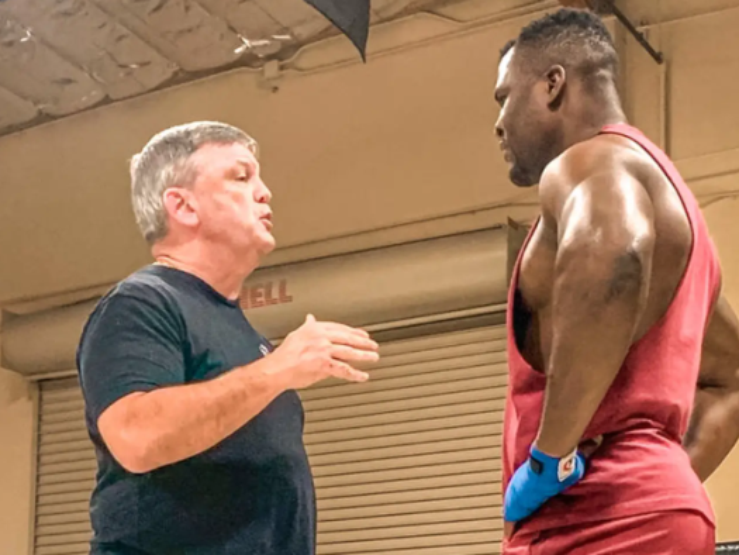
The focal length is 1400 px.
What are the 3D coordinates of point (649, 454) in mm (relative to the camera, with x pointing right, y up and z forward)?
(366, -231, 1823)

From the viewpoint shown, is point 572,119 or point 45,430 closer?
point 572,119

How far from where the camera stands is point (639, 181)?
1903 millimetres

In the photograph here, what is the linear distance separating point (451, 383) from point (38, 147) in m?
2.30

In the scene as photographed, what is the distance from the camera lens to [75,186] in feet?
19.3

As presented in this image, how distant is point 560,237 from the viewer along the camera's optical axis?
1.85 m

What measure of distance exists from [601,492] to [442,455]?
9.92 feet

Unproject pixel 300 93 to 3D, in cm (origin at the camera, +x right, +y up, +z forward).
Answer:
(-27, 72, 547)

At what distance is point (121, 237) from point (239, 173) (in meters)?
3.45

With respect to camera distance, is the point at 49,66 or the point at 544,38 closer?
the point at 544,38

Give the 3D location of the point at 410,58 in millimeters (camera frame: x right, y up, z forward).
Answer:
(152, 815, 5209)

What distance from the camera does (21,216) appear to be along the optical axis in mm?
6020

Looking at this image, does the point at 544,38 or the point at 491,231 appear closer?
the point at 544,38

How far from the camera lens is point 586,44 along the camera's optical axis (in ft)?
6.91

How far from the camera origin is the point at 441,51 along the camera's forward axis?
16.9 ft

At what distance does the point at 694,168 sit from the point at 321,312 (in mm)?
1389

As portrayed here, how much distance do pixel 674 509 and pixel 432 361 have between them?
3.11 m

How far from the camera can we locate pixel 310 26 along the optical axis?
17.6ft

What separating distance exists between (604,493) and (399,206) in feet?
11.0

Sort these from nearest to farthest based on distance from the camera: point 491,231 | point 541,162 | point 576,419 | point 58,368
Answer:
1. point 576,419
2. point 541,162
3. point 491,231
4. point 58,368

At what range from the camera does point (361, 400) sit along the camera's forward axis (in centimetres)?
505

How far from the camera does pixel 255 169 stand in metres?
2.35

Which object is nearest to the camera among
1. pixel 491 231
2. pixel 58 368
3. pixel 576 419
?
pixel 576 419
